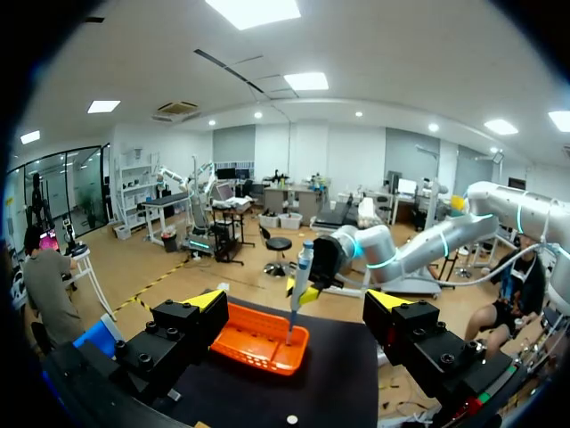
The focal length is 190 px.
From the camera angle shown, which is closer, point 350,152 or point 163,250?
point 163,250

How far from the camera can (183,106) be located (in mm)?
2809

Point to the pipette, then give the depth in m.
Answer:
(302, 272), 0.319 m

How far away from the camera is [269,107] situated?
3427mm

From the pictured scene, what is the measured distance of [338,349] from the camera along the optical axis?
0.475 metres

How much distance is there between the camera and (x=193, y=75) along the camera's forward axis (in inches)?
67.76

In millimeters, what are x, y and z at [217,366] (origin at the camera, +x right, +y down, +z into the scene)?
(-214, 399, 385)

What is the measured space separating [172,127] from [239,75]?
10.299 feet

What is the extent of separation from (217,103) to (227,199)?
92.53 inches

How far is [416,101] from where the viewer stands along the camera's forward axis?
7.273ft

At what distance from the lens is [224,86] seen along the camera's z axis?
91.05 inches

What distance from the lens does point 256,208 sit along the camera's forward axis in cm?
523.6

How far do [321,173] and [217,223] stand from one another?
9.853ft

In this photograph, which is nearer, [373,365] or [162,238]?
[373,365]

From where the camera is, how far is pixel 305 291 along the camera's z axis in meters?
0.346

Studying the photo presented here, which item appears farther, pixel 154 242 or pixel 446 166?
pixel 446 166

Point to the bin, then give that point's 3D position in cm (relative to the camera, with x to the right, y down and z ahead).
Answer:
(233, 359), at (-17.3, 39.0, 41.7)

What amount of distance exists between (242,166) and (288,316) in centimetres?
564.2

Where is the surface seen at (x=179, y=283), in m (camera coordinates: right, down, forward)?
(-1.339, 0.698, 1.834)
